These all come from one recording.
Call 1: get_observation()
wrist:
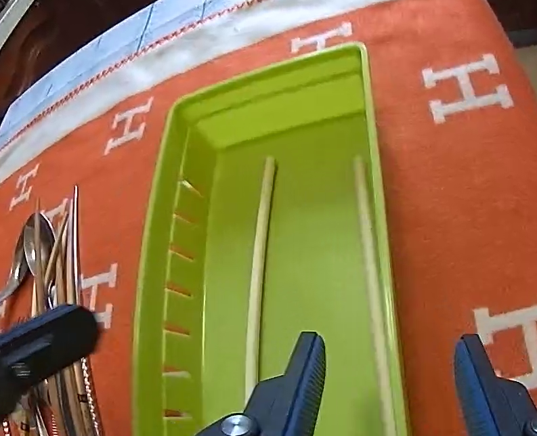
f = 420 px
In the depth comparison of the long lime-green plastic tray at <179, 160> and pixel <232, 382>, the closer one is pixel <232, 382>.
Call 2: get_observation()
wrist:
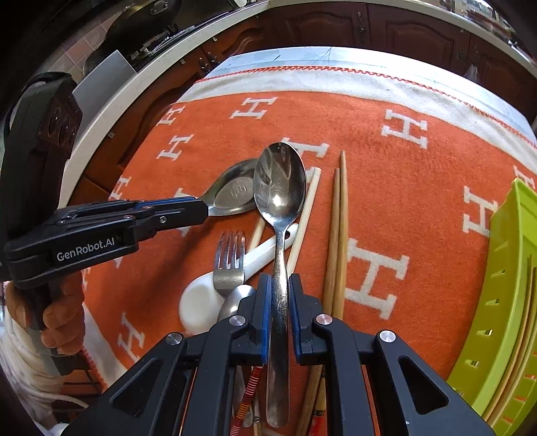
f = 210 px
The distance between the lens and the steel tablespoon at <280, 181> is 14.2 cm.
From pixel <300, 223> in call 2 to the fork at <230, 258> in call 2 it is 5.4 cm.
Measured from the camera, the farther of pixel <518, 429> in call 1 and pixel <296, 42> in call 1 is pixel <296, 42> in call 1.
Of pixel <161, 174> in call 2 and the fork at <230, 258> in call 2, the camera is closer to the fork at <230, 258> in call 2.
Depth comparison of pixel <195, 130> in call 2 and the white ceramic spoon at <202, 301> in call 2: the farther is pixel <195, 130> in call 2.
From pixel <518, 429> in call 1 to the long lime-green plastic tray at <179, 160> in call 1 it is 22.0 cm.
